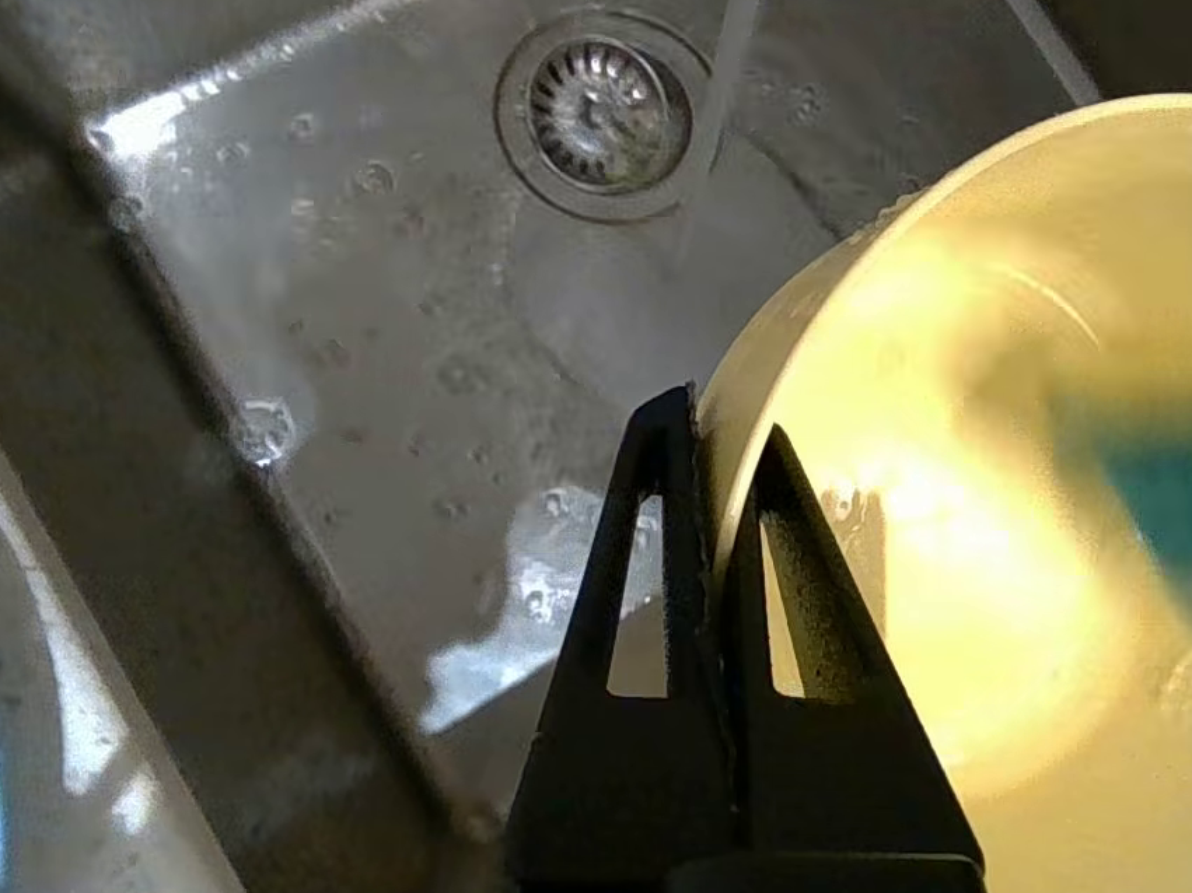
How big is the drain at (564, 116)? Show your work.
Physical size ≈ 9.7 cm
Endpoints: (496, 118), (691, 114)
Size in the image = √((691 − 496)² + (118 − 114)²) = 195 px
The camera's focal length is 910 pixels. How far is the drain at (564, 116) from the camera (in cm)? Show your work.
Depth = focal length × physical size / size in the image = 910 × 9.7 / 195 = 45.3 cm
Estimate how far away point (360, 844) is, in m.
0.287
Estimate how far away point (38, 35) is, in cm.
36.2
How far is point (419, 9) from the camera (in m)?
0.450
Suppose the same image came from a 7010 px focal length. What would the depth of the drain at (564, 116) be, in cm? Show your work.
Depth = focal length × physical size / size in the image = 7010 × 9.7 / 195 = 348.7 cm
